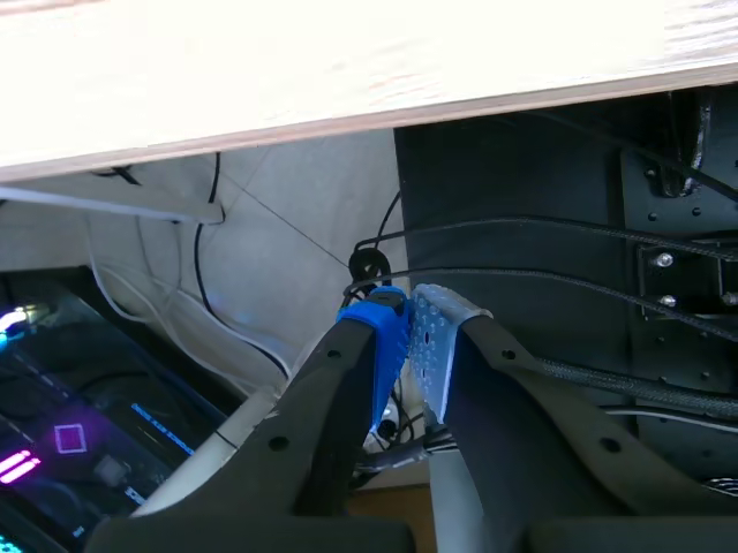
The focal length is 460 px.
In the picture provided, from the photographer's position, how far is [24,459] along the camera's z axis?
65.1cm

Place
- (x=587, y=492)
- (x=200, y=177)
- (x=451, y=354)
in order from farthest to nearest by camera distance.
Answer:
(x=200, y=177) > (x=451, y=354) > (x=587, y=492)

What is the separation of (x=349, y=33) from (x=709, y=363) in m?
0.36

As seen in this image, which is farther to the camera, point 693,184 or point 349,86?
point 693,184

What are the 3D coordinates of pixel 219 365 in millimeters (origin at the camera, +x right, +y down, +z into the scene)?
(-297, 156, 883)

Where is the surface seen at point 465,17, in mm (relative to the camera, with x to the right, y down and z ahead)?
(23, -66, 111)

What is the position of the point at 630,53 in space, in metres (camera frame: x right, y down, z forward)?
(0.063, -0.057, 0.109)

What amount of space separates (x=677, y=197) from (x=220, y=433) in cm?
59.2

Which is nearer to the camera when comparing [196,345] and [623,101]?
[623,101]

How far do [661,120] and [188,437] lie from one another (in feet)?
2.45

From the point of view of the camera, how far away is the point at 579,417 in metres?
0.07

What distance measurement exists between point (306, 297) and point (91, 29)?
749mm

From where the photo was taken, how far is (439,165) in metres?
0.34

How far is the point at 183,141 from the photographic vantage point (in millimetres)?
120

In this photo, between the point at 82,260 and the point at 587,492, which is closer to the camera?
the point at 587,492

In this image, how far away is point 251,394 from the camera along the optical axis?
0.87 metres

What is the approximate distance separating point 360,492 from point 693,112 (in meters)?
0.83

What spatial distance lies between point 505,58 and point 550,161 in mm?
248

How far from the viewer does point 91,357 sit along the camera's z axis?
2.558 ft

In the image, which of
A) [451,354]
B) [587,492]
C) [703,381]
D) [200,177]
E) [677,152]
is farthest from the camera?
[200,177]

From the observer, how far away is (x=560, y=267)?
343mm

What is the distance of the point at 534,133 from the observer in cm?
33.4

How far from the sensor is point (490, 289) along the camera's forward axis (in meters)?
0.35
